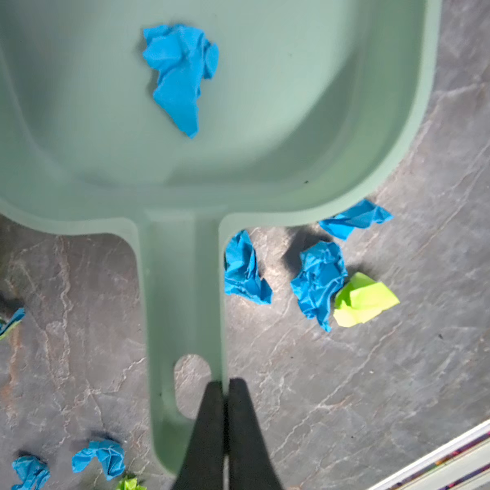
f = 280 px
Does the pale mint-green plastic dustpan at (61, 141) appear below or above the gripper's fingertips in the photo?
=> above
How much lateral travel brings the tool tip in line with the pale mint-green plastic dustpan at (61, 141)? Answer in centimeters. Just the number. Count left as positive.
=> +6.0
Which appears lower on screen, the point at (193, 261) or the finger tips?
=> the finger tips
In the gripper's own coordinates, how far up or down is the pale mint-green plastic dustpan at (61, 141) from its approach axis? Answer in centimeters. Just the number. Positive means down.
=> -7.2
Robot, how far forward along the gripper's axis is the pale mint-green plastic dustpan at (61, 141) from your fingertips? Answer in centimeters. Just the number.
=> 5.2
